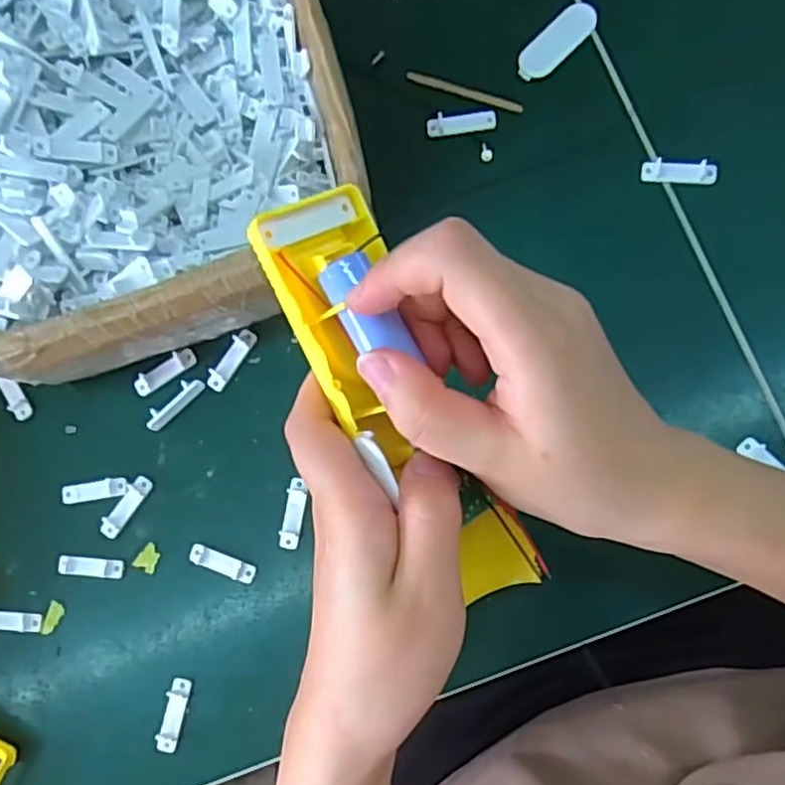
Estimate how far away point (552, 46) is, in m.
0.366
